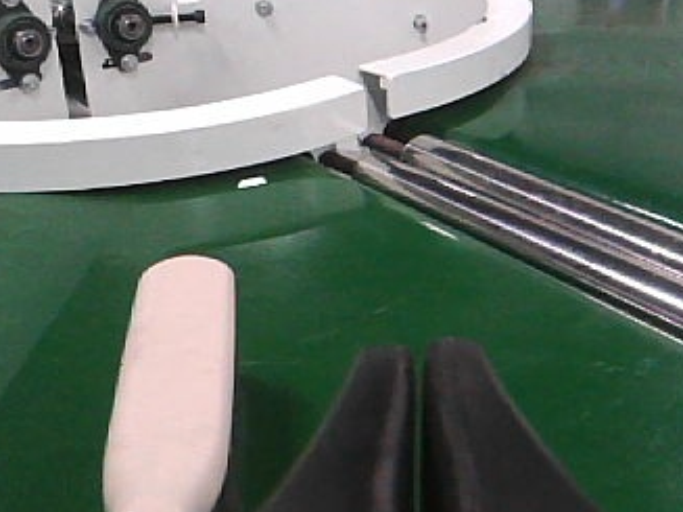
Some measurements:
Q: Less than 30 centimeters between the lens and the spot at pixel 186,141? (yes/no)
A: no
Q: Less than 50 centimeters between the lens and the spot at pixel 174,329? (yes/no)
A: yes
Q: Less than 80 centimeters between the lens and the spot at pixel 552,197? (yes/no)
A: yes
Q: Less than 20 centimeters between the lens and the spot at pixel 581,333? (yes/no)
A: no
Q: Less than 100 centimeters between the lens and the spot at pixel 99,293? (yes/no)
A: yes
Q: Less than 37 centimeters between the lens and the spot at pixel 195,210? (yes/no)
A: no
